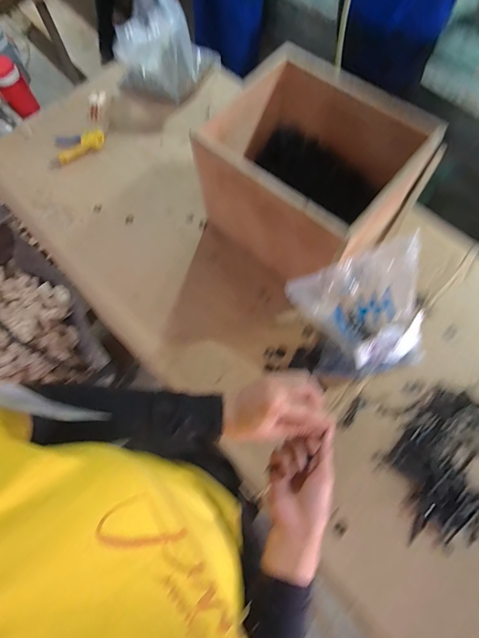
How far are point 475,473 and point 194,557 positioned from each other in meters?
0.549

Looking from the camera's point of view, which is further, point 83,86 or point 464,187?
point 464,187

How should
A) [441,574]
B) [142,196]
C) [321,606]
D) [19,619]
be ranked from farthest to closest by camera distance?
[321,606], [142,196], [441,574], [19,619]

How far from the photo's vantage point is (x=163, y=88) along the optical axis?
0.881 meters

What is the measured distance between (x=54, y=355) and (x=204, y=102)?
44.20 inches

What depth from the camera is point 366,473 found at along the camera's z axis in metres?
0.566

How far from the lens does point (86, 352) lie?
4.567ft

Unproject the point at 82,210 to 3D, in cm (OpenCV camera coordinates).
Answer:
(-37.5, -25.9, 78.3)

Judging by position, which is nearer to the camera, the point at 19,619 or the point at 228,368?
the point at 19,619

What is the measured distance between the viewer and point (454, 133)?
1.297 metres

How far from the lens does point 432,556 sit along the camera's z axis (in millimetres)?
518

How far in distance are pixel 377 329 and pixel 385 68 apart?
0.679 m

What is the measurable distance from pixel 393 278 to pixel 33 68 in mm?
2684

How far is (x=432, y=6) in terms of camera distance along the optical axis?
2.257 feet

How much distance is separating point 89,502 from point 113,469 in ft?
0.110

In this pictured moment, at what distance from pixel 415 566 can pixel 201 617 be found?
47.0 centimetres

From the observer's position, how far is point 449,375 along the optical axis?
620 millimetres

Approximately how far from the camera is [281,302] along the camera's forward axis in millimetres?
675

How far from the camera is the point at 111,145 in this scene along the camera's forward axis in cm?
84.8

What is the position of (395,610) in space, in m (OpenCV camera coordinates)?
(0.239, 0.447, 0.502)

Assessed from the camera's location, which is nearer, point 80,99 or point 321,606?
point 80,99

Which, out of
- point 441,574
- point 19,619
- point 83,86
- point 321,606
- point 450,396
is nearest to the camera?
point 19,619

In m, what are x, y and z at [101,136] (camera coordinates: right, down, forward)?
(-0.354, -0.467, 0.838)
